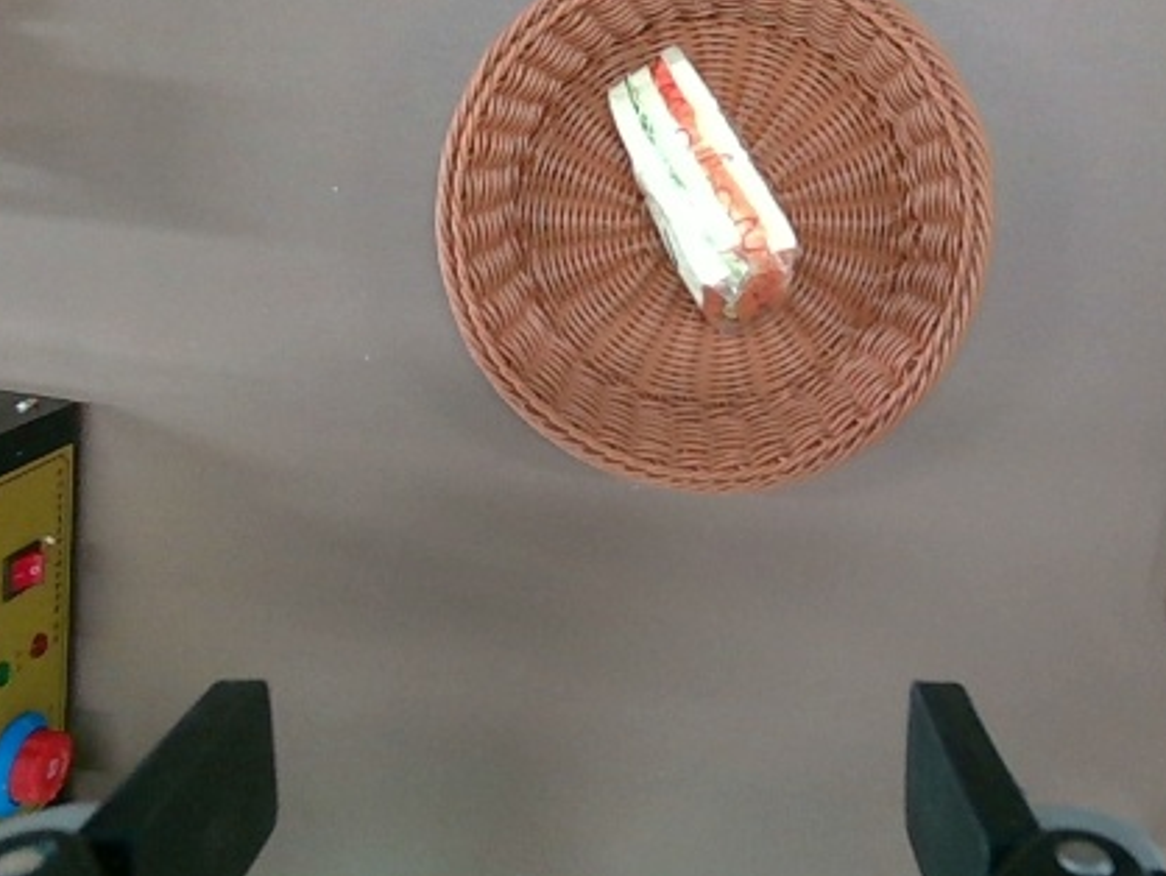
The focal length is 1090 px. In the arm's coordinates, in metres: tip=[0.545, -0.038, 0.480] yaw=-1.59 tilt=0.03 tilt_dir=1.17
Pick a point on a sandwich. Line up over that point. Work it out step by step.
Sandwich: pixel (704, 185)
Spot straight below the gripper: (679, 318)
Error right in the picture ≈ 0.015 m
Error up in the picture ≈ 0.075 m
Picture right, in the arm's axes = (cos(yaw), sin(yaw)) = (cos(-1.59), sin(-1.59)) = (-0.019, -1.000)
Picture up, in the arm's axes = (-sin(yaw), cos(yaw)) = (1.000, -0.019)
Move = error right · picture right + error up · picture up = 0.015 · (-0.019, -1.000) + 0.075 · (1.000, -0.019) = (0.075, -0.016) m
New position = tip + move = (0.545, -0.038) + (0.075, -0.016) = (0.620, -0.054) m
Distance to move = √(0.075² + (-0.016)²) = 0.077 m
Lined up before moving (within 0.02 m)? 0.077 ≥ 0.02, so no
